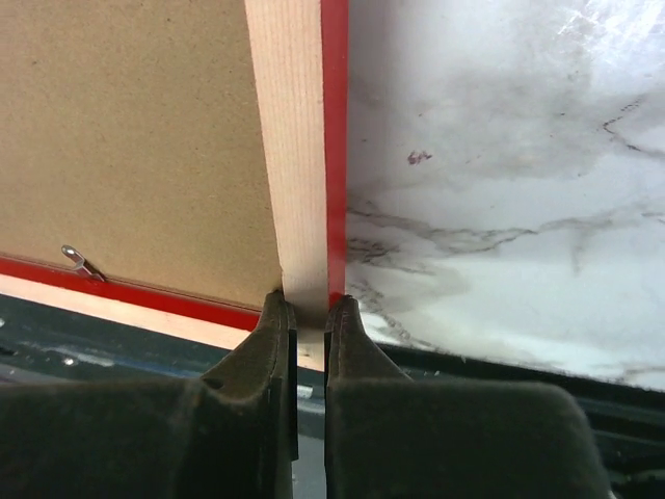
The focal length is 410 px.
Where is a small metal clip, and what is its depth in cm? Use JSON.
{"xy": [84, 267], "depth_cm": 17.7}
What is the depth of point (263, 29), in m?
0.080
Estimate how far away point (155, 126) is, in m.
0.126
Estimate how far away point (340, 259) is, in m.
0.131
